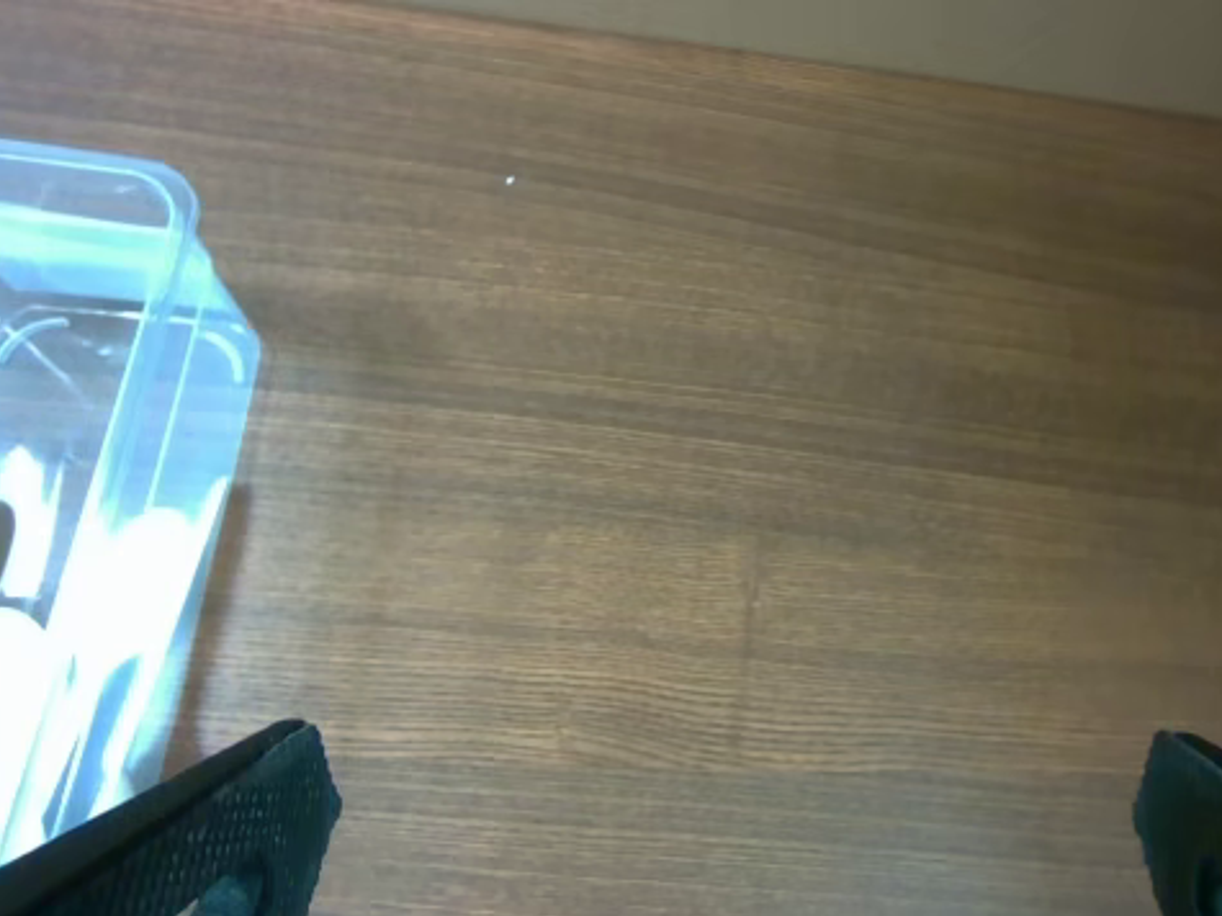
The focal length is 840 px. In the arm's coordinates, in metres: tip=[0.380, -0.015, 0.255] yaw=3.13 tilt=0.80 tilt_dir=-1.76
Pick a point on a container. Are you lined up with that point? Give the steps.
Container: pixel (86, 335)
Where the gripper would land, going straight down: (615, 770)
Error right in the picture ≈ -0.241 m
Error up in the picture ≈ 0.176 m
Picture right, in the arm's axes = (cos(yaw), sin(yaw)) = (cos(3.13), sin(3.13)) = (-1.000, 0.012)
Picture up, in the arm's axes = (-sin(yaw), cos(yaw)) = (-0.012, -1.000)
Move = error right × picture right + error up × picture up = -0.241 × (-1.000, 0.012) + 0.176 × (-0.012, -1.000) = (0.239, -0.179) m
Goal = tip + move = (0.380, -0.015) + (0.239, -0.179) = (0.619, -0.194) m
Length of the move = √(0.239² + (-0.179)²) = 0.299 m
Lined up (within 0.02 m)? 0.299 ≥ 0.02, so no
